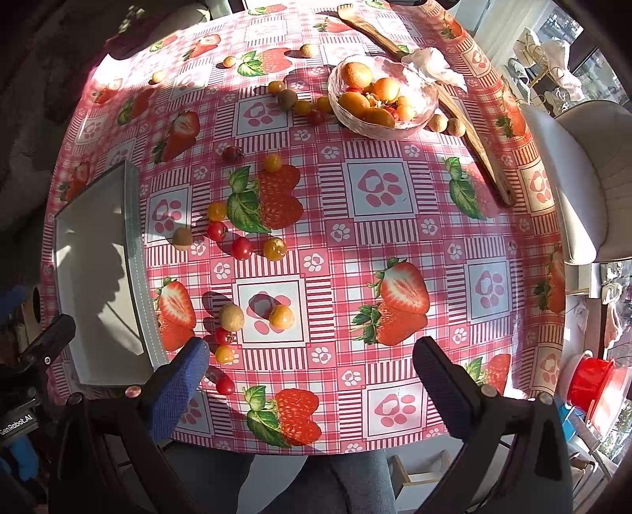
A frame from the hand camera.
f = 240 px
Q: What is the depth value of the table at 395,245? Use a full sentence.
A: The z-distance from the camera to the table at 395,245 is 24.3 centimetres.
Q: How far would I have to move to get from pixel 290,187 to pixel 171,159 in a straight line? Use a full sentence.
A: A string stretched from pixel 290,187 to pixel 171,159 would measure 17.9 centimetres.
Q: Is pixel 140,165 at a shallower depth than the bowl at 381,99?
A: no
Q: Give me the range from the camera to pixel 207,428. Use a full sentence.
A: The estimated depth of pixel 207,428 from the camera is 24.1 centimetres.
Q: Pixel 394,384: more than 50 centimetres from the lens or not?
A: no
